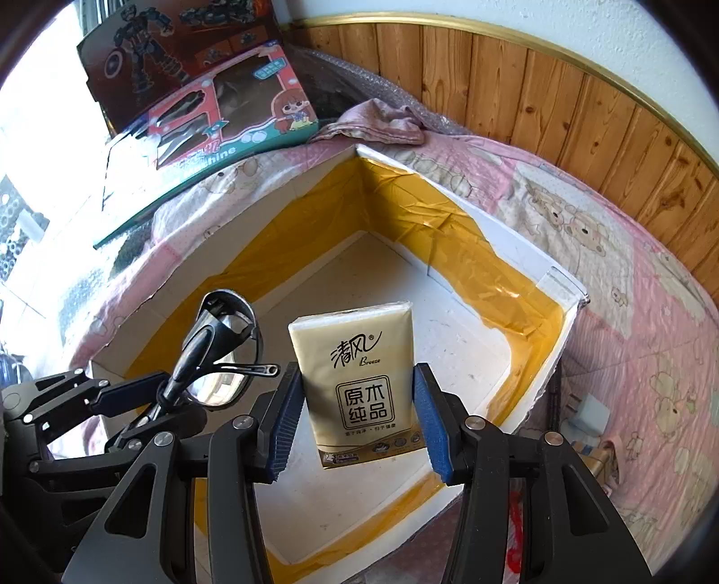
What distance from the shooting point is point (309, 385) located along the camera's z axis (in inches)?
4.37

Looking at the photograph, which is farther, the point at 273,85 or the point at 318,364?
the point at 273,85

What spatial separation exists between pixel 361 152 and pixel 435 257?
0.390 feet

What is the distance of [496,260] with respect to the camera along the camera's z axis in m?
0.19

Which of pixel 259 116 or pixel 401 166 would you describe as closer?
pixel 401 166

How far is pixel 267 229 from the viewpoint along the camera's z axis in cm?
22.5

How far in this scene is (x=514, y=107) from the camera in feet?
1.04

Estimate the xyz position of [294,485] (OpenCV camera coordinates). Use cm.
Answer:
(-5.4, 16.5, 20.2)

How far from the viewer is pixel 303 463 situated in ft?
0.69

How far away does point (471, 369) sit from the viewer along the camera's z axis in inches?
9.34

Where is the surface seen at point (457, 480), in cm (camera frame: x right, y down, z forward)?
(2.8, 5.1, 6.1)

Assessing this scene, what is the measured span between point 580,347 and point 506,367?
0.10 m

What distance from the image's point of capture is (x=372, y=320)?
0.11 m

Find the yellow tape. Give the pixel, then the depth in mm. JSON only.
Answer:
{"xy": [450, 234], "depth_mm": 213}

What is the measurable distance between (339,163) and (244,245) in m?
0.11

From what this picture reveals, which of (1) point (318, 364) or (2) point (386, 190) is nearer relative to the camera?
(1) point (318, 364)

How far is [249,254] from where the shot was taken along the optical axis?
22.8 centimetres

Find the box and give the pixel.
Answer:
(562, 324)

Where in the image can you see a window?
(41, 148)

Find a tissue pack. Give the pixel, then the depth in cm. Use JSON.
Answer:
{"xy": [355, 373], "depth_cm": 11.0}

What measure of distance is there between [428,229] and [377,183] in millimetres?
63
